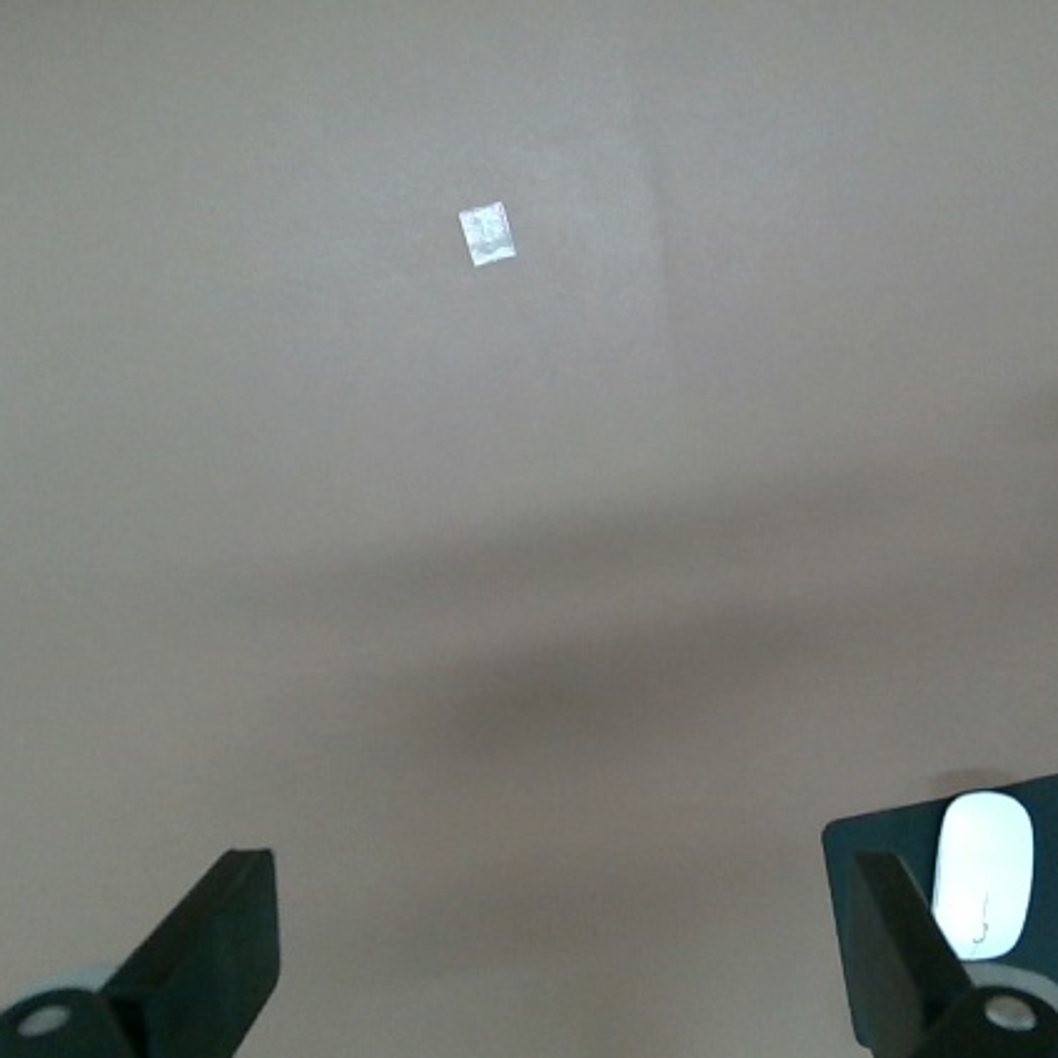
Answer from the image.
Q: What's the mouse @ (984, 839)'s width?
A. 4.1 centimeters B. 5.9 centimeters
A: B.
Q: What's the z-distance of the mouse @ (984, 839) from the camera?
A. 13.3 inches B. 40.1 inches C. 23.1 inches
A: C.
